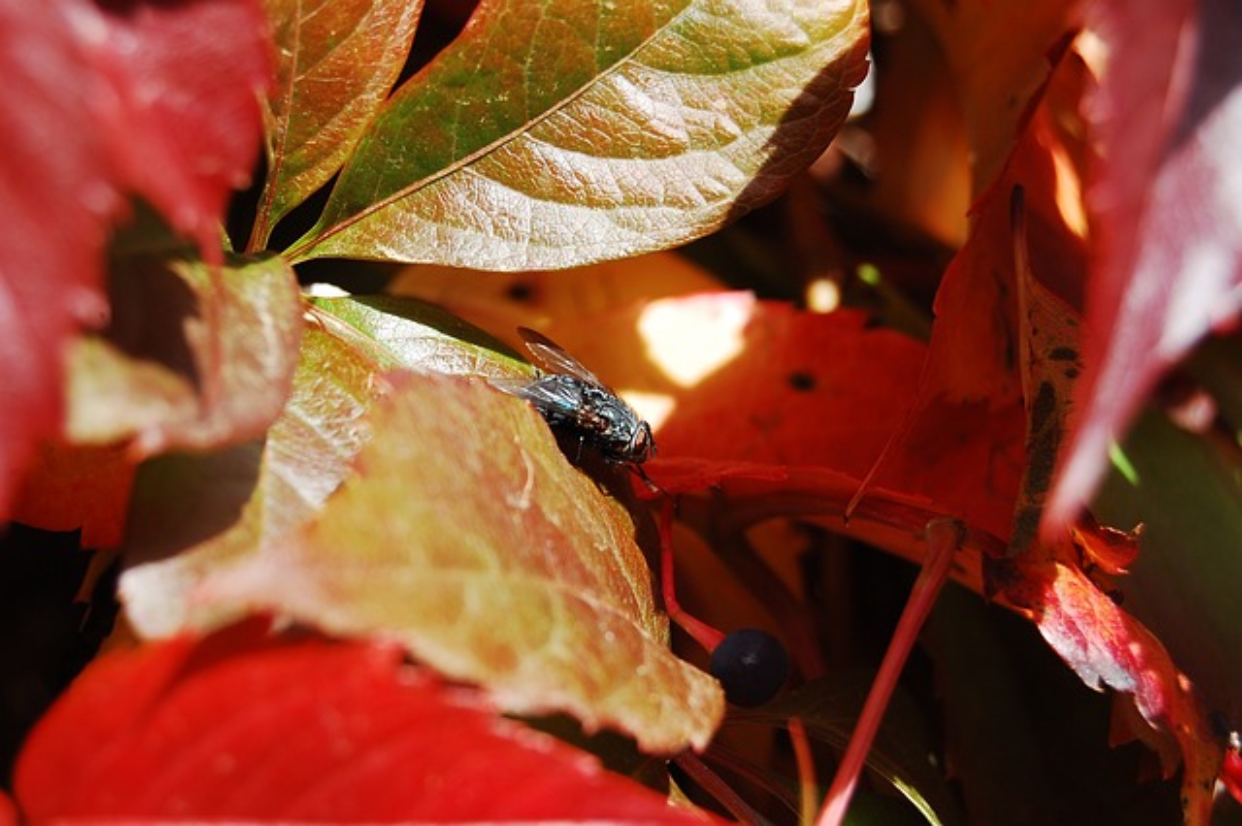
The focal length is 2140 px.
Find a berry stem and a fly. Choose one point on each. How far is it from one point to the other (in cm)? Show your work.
Berry stem: at (670, 588), depth ~ 13.8 cm
Fly: at (581, 404), depth ~ 14.4 cm
Gap across the image ~ 1.3 cm
Depth gap = 14.4 - 13.8 = 0.6 cm
Distance = sqrt(gap across the image**2 + depth gap**2) = sqrt(1.3**2 + 0.6**2) = 1.4 cm
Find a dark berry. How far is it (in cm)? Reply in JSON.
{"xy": [750, 666], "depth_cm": 13.8}
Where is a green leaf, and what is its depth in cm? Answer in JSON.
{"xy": [488, 567], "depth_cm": 11.2}
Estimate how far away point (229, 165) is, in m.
0.103
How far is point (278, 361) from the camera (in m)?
0.113
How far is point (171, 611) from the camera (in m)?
0.111
